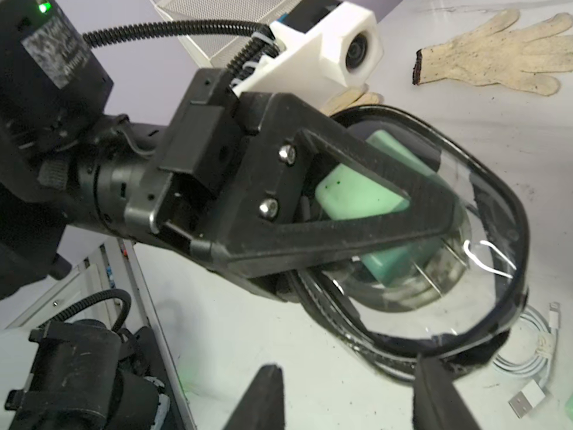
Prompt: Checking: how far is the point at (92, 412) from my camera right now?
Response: 14.6 in

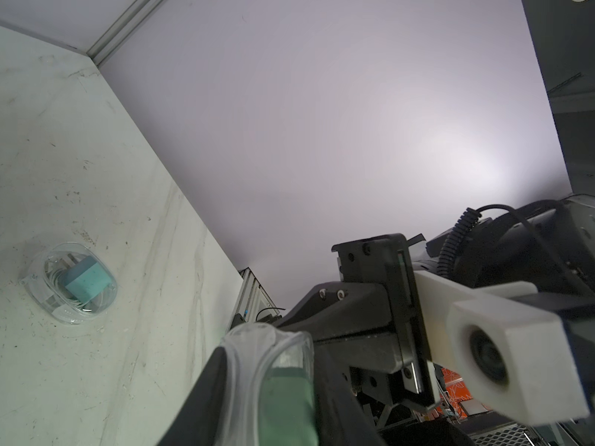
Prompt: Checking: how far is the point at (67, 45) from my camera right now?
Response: 21.6 in

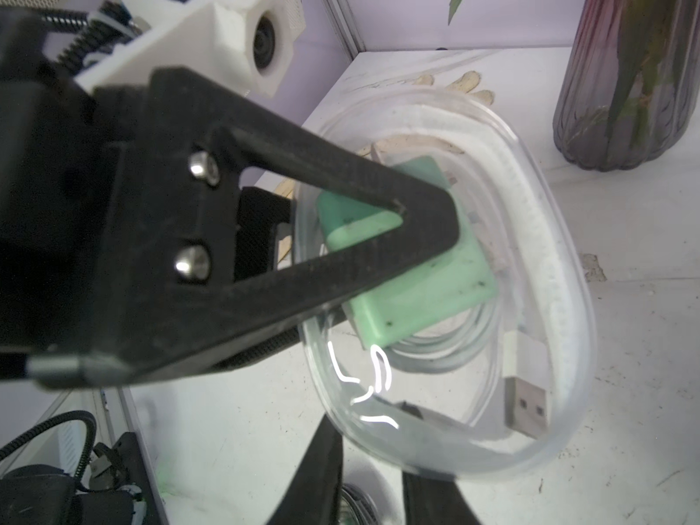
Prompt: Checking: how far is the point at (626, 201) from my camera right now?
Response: 10.0 in

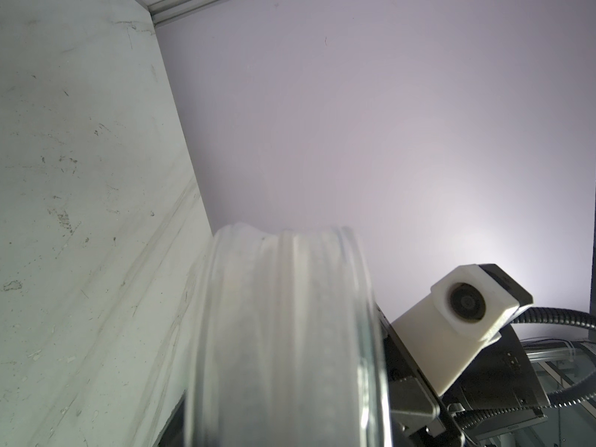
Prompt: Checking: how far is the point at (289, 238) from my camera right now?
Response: 3.7 in

